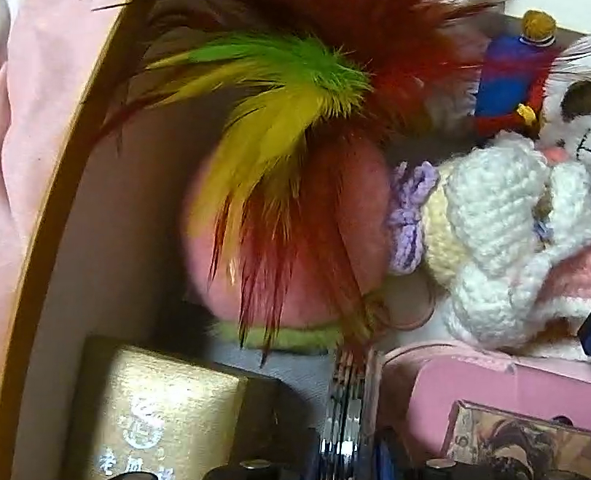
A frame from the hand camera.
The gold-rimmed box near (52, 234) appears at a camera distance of 146 mm.
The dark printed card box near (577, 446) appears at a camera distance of 126 mm.
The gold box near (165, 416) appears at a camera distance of 155 mm.
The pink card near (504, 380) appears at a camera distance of 154 mm.
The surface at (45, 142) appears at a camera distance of 303 mm.
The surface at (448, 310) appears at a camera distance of 185 mm.
